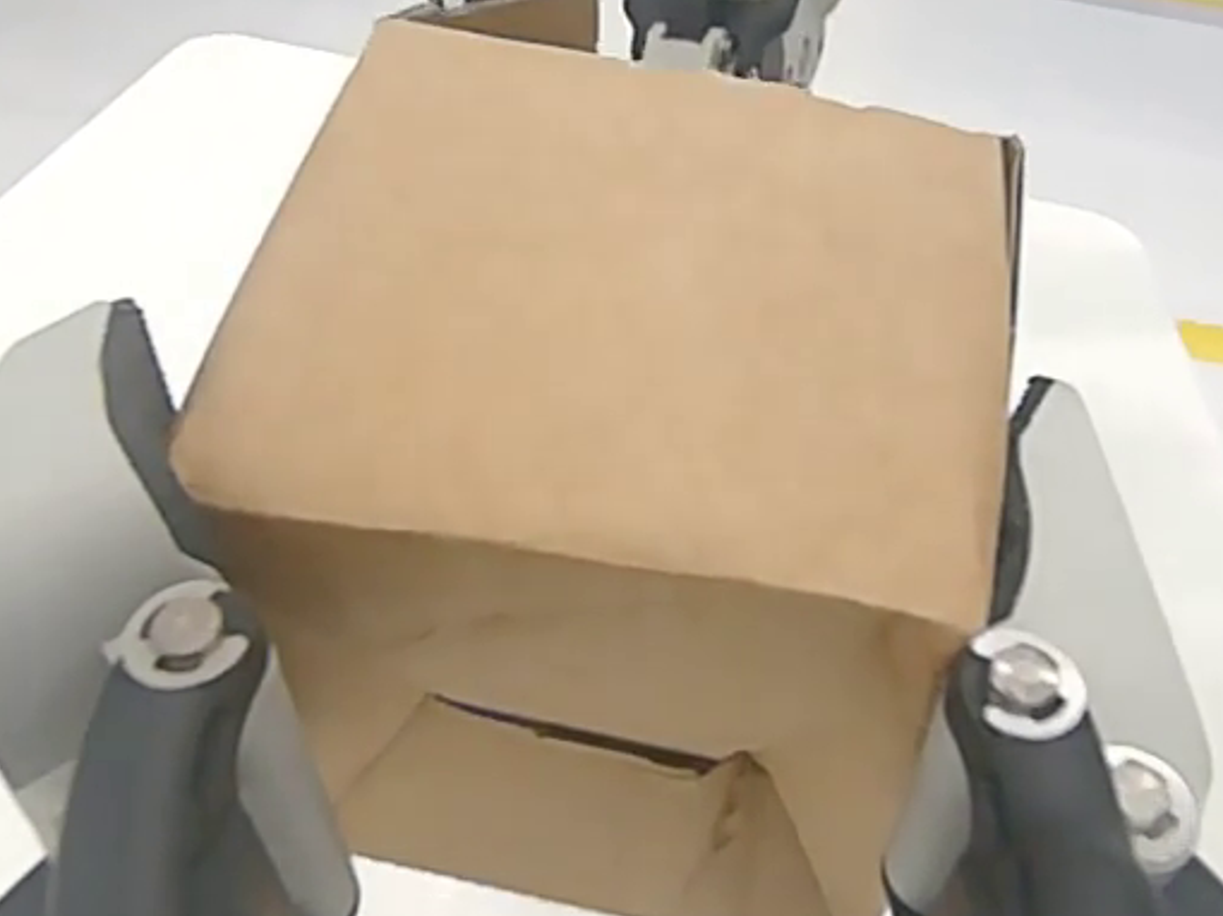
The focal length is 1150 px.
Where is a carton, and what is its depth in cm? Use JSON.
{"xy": [612, 356], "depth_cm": 11.3}
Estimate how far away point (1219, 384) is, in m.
1.633
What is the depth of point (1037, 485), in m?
0.109
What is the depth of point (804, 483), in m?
0.107
